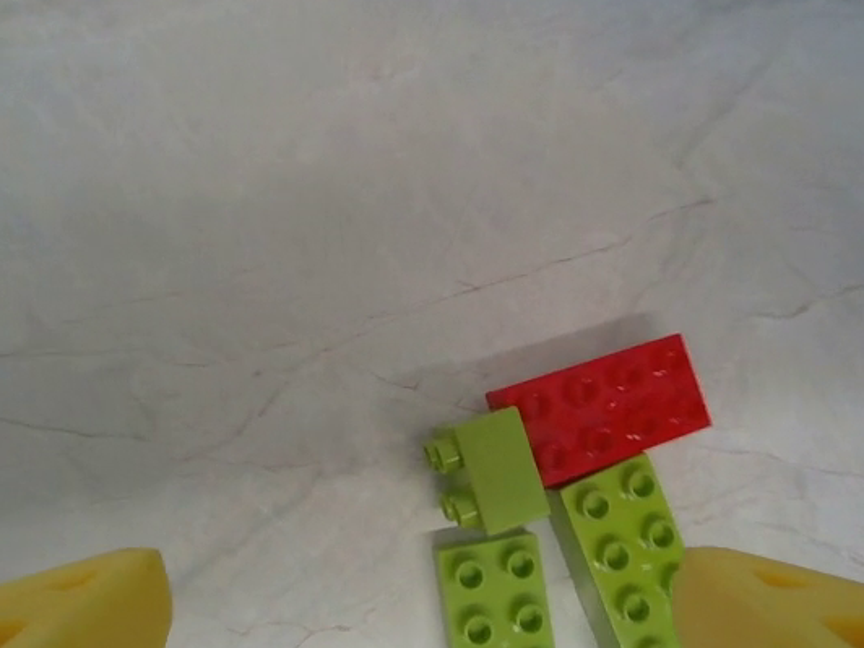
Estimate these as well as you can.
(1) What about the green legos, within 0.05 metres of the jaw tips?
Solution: No
